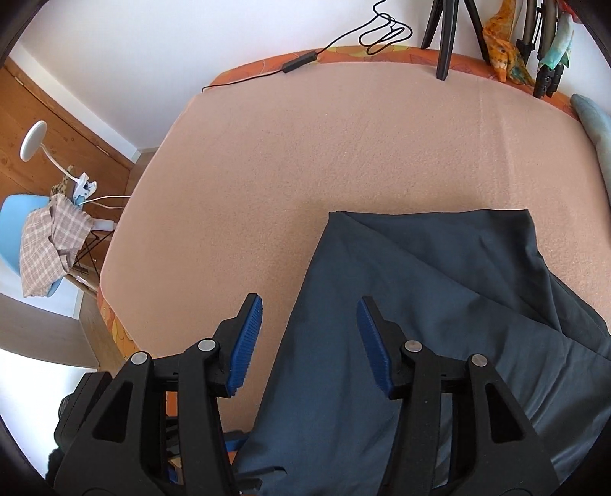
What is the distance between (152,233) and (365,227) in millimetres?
312

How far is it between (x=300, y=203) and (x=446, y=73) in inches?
11.12

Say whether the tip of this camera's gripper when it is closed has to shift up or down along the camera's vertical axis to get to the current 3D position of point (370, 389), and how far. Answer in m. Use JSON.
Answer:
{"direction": "down", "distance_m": 0.071}

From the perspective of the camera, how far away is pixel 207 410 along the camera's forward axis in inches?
1.80

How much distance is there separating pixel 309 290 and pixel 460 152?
0.20 m

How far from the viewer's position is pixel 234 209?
0.840ft

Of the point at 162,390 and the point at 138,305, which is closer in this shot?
the point at 162,390

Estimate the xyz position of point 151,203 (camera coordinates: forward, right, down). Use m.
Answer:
(0.339, -0.270, -0.065)

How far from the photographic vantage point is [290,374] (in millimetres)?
152

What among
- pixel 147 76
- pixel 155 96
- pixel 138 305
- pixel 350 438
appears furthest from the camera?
pixel 155 96

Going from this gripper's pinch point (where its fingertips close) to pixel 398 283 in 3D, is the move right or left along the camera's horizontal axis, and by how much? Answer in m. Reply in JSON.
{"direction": "right", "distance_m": 0.064}

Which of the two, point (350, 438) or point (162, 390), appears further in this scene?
point (350, 438)

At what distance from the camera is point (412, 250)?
6.43 inches

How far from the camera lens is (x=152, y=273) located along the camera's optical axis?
0.905ft

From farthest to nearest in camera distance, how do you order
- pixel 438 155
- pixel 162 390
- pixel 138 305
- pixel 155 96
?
pixel 155 96, pixel 138 305, pixel 438 155, pixel 162 390

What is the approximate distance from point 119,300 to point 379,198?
415mm

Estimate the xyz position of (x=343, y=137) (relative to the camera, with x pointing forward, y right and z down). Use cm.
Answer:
(24.0, 4.1, -11.4)

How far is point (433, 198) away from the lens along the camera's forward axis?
18.4 centimetres

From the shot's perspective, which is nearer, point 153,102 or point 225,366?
point 225,366

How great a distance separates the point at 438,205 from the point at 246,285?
190 millimetres

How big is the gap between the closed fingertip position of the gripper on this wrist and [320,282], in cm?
4.8

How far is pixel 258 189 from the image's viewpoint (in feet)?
0.83

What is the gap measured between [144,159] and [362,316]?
1595 millimetres

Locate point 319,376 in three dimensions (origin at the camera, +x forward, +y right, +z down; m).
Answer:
(0.150, 0.009, 0.099)

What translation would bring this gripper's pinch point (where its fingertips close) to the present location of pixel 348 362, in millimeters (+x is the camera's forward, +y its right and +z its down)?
(23, 29, 52)

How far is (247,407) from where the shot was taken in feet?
0.56

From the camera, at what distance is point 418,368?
62 mm
